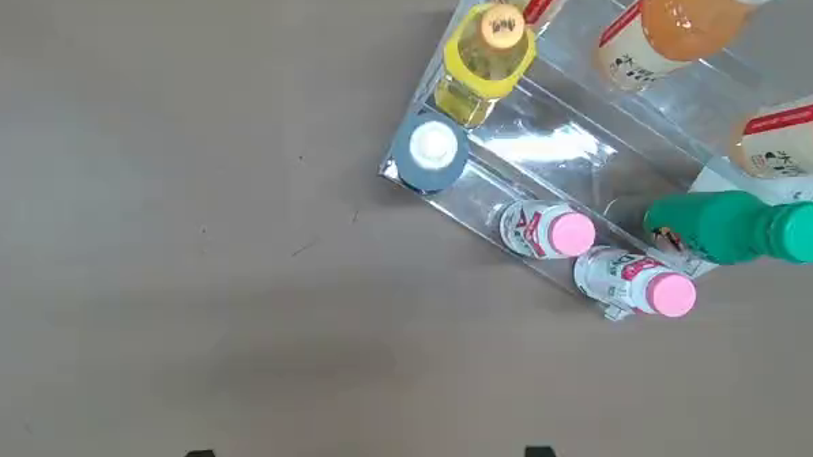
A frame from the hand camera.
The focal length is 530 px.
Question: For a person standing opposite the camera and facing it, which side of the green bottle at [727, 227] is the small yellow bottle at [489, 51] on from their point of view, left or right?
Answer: Right.

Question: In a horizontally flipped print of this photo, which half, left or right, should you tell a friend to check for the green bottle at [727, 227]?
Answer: Left.

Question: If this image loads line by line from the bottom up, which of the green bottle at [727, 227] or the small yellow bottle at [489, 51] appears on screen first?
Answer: The green bottle.

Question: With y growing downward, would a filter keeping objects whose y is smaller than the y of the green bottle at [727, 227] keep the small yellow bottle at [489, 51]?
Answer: Yes.

